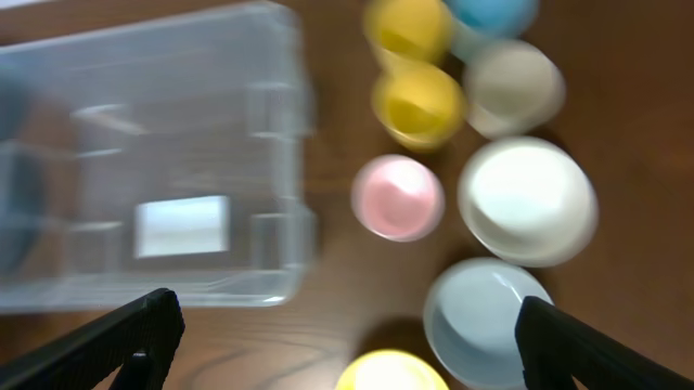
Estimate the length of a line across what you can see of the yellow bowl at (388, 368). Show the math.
Actual size ≈ 9.5 cm
Opposite edges: (346, 369), (434, 369)
Size in pixels = 434 − 346 = 88 px
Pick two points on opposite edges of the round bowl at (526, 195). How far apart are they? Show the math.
Actual size ≈ 11.8 cm
Opposite edges: (484, 245), (571, 159)
Size in pixels = √((571 − 484)² + (245 − 159)²) = 122 px
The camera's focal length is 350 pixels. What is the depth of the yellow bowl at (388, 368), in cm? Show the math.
Depth = focal length × actual size ÷ size in pixels = 350 × 9.5 ÷ 88 = 37.8 cm
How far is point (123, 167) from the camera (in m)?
0.484
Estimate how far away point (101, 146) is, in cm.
49.5
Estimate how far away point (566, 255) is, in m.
0.365
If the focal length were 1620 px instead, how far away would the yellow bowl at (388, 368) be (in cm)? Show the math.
Depth = focal length × actual size ÷ size in pixels = 1620 × 9.5 ÷ 88 = 174.9 cm
